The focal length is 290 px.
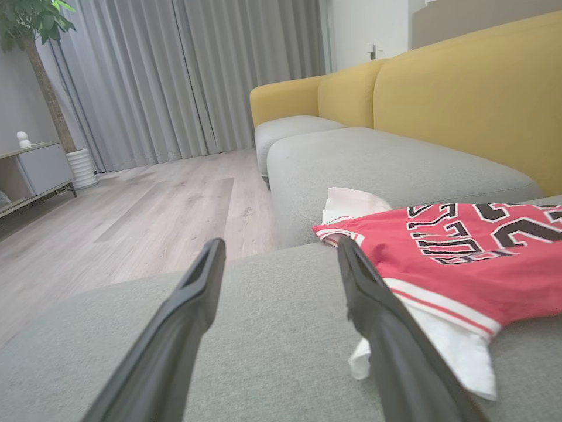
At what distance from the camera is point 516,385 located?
0.177 meters

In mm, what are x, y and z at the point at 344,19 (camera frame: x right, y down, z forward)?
(553, -1665, 2526)

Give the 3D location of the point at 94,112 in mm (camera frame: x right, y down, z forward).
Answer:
(-2109, -1118, 3221)

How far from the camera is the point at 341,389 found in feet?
0.640

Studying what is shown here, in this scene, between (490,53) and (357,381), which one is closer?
(357,381)

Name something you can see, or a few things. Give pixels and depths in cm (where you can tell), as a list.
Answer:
- yellow backrest (490,105): 78.0 cm
- jersey (490,257)

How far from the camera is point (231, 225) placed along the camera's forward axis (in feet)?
4.774

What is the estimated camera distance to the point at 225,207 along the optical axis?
1.715 meters

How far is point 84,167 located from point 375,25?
277.4 cm

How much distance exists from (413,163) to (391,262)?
53.7cm

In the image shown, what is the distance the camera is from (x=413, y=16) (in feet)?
5.205

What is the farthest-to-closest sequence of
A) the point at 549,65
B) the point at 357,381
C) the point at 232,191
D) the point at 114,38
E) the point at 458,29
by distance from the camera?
1. the point at 114,38
2. the point at 232,191
3. the point at 458,29
4. the point at 549,65
5. the point at 357,381

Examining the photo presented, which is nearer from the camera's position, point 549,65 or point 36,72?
point 549,65

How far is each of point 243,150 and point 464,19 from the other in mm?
2535

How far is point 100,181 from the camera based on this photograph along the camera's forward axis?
297.8 centimetres

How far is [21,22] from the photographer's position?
2356 mm

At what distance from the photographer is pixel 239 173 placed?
2.439 meters

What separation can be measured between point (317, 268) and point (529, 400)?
8.53 inches
